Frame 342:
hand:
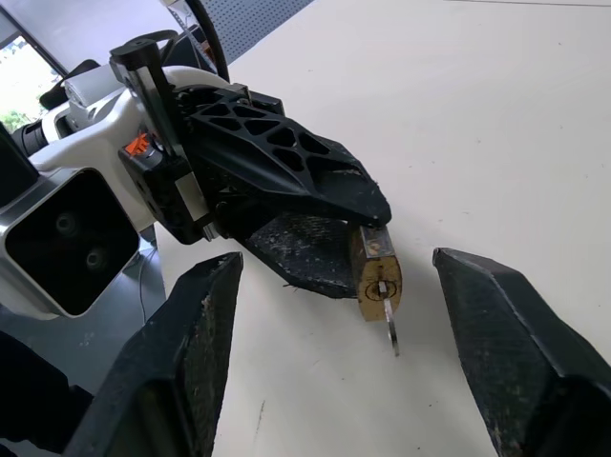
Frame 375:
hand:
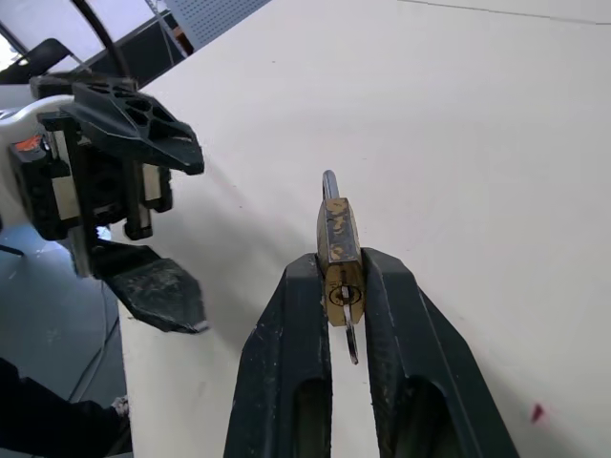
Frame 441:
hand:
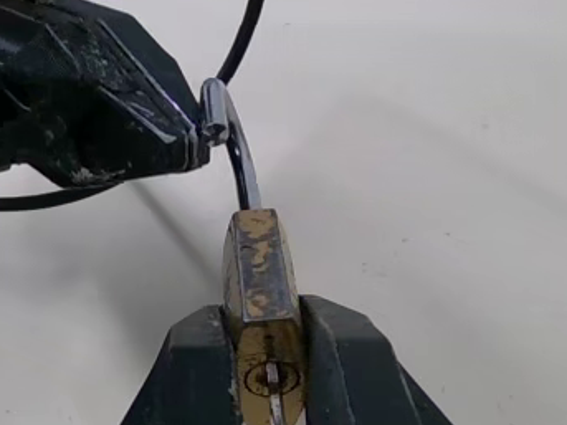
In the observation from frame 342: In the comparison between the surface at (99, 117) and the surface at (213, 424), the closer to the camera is the surface at (213, 424).
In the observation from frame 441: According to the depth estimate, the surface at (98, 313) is 9.5 inches from the camera.
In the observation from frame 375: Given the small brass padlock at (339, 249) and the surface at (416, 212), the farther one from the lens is the surface at (416, 212).
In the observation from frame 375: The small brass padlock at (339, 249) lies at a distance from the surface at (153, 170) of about 4.3 inches.
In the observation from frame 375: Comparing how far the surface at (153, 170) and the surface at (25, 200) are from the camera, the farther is the surface at (153, 170).
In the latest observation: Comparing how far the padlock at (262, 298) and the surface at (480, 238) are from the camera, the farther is the surface at (480, 238).
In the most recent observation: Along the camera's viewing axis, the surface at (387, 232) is 9.0 inches out.
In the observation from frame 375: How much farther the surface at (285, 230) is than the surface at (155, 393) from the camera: 1.6 inches.
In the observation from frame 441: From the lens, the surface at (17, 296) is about 10.2 inches away.
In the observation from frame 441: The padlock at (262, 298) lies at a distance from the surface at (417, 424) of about 1.2 inches.
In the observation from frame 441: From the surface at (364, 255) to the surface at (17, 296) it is 5.6 inches.
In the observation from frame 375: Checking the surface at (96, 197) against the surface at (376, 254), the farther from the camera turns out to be the surface at (96, 197).
